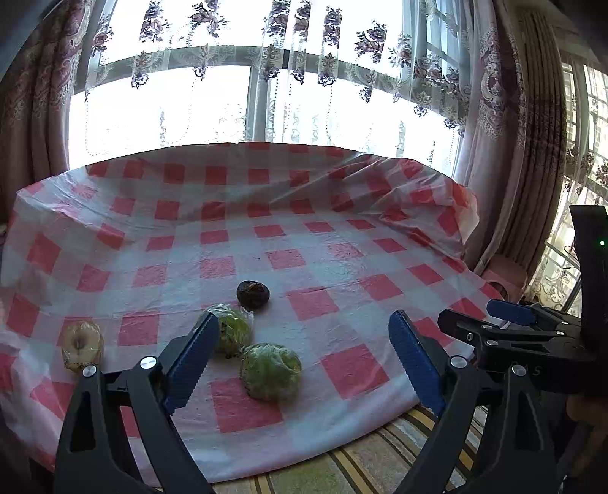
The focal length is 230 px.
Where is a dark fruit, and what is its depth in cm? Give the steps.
Position in the image: (252, 294)
Endpoints: (241, 283), (263, 305)
Apparent span = √((263 - 241)² + (305 - 283)²) = 31 px
Actual span ≈ 4.0 cm
Distance from the camera = focal length · actual span / apparent span = 230 · 4.0 / 31 = 29.7 cm
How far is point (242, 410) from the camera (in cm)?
16.8
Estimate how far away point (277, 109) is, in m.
0.633
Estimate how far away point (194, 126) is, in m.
0.569
